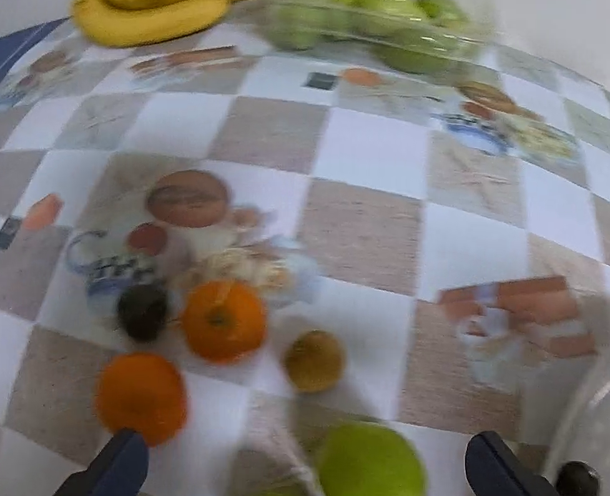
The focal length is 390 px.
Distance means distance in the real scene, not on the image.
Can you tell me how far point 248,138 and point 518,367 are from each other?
0.21 meters

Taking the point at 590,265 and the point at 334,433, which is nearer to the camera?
the point at 334,433

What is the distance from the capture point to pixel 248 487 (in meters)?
0.14

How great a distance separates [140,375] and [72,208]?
139 mm

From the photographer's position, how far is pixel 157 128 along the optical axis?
0.803 feet

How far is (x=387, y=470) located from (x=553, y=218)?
0.650ft

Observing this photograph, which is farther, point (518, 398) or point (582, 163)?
point (582, 163)

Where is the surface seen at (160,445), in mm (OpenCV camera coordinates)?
(-67, 88, 149)

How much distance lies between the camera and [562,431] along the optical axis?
0.12 m

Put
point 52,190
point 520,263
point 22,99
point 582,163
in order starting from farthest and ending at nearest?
point 22,99
point 582,163
point 52,190
point 520,263

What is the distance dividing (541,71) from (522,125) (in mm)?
119

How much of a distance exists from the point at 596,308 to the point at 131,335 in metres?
0.26

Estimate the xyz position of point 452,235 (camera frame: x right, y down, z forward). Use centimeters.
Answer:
(8.2, -0.9, 20.5)

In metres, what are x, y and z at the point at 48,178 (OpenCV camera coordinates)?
(-0.181, -0.058, 0.228)

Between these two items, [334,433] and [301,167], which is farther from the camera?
[301,167]

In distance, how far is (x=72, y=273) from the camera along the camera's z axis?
19.2 cm

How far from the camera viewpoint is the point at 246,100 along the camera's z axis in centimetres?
25.6

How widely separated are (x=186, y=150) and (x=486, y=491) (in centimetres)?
23.6

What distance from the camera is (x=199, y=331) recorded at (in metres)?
0.15

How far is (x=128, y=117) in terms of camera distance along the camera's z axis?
25.3 cm

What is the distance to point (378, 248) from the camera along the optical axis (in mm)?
200

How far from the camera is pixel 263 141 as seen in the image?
23.6 cm

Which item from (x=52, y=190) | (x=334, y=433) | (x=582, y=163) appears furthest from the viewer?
(x=582, y=163)
